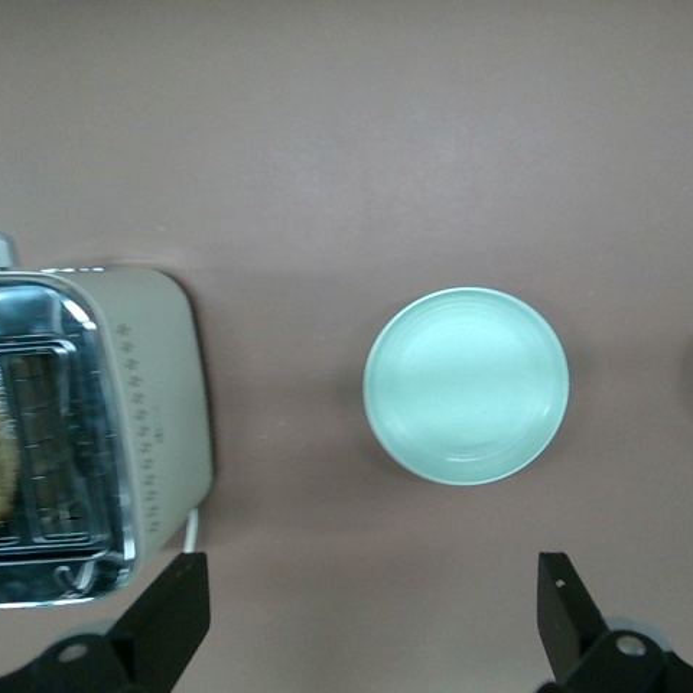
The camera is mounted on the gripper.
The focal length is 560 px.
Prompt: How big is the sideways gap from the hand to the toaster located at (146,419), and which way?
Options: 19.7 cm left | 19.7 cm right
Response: 19.7 cm left

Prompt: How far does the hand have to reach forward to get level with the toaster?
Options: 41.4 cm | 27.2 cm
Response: 27.2 cm

